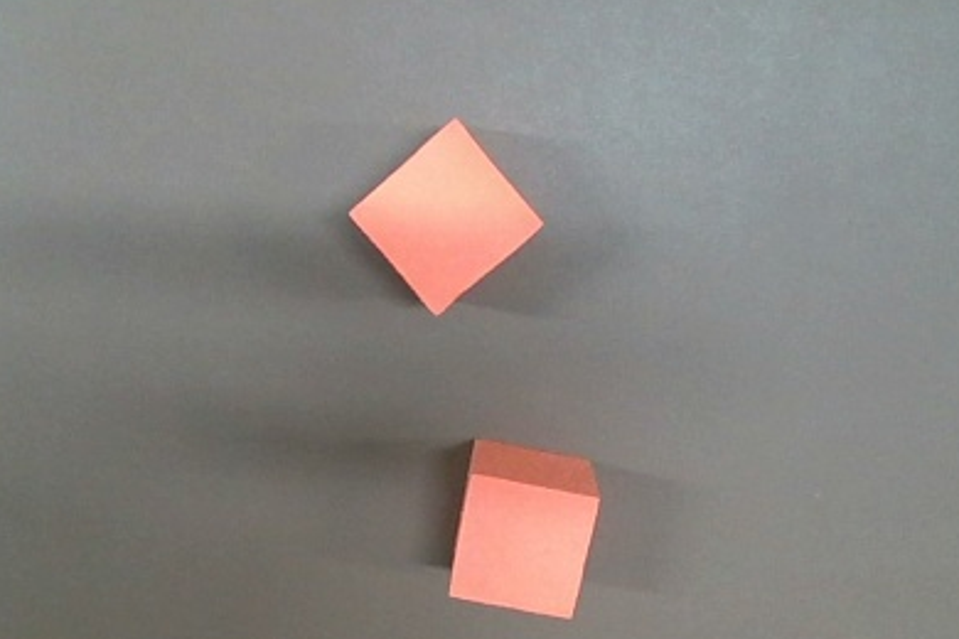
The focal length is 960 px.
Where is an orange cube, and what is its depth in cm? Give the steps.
Position in the image: (529, 514)
Edge pixels: (460, 517), (588, 541)
Apparent size = sqrt((588 - 460)^2 + (541 - 517)^2) = 130 px
Physical size ≈ 5.9 cm
Distance = focal length * physical size / apparent size = 960 * 5.9 / 130 = 43.6 cm
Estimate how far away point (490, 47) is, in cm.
44.7
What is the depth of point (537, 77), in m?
0.45
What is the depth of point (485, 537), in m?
0.44
